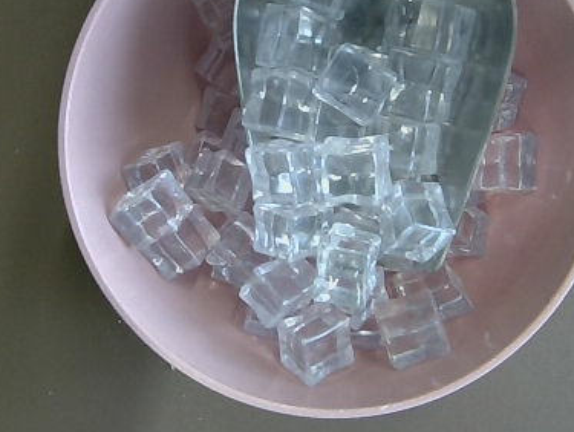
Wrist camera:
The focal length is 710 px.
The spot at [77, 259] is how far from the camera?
Depth: 35.8 cm.
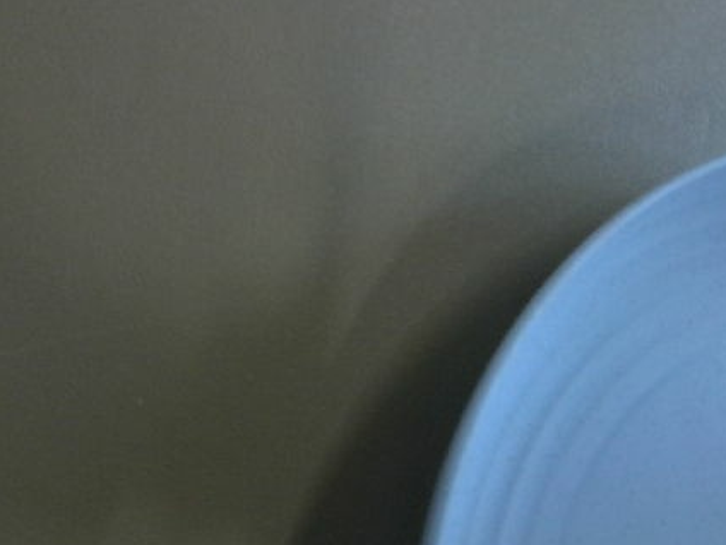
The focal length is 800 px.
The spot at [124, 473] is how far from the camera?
Depth: 15.6 cm.
